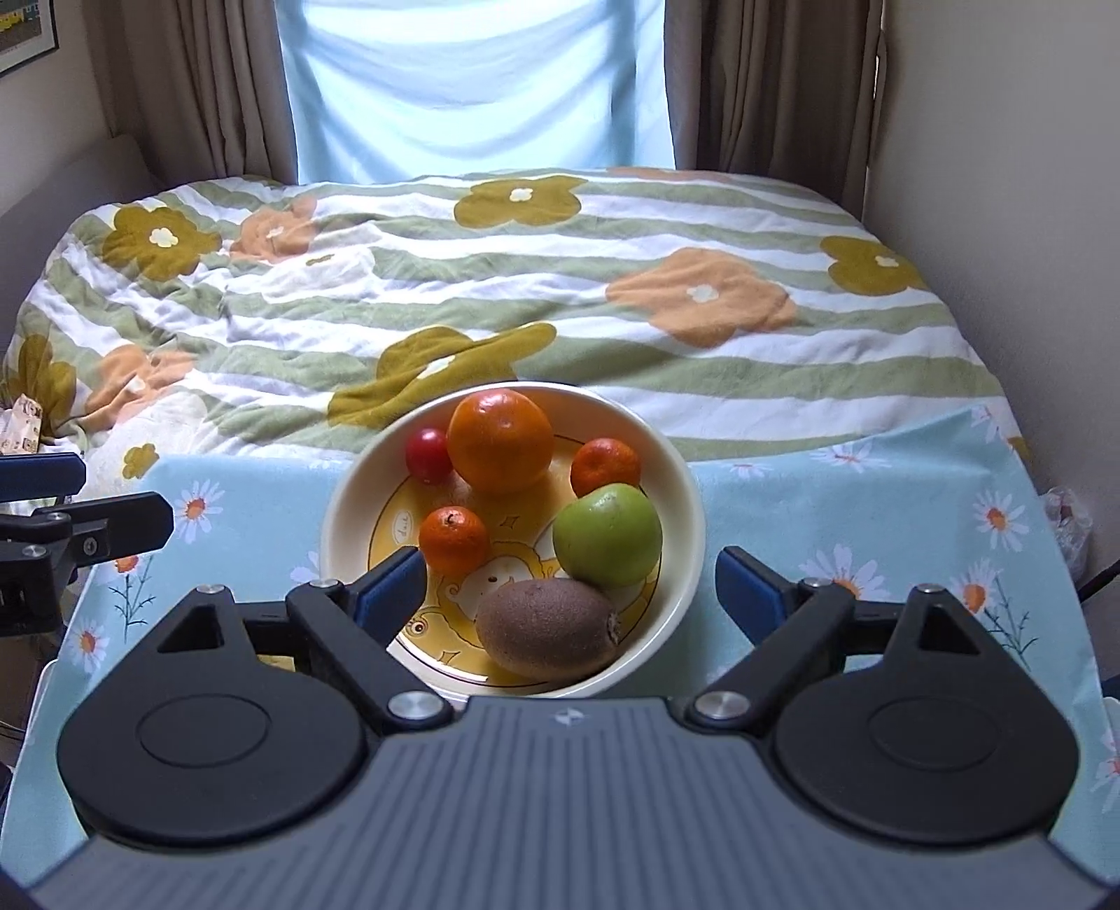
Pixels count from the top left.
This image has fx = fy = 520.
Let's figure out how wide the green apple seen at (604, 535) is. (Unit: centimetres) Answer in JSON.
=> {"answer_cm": 5.1}
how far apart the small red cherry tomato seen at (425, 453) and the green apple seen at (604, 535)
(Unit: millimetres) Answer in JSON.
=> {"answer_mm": 122}
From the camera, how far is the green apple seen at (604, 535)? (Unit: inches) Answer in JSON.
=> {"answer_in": 9.2}
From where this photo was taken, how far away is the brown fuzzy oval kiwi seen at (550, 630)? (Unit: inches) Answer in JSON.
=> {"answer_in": 8.4}
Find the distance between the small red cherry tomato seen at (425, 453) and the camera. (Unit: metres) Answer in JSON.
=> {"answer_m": 0.297}
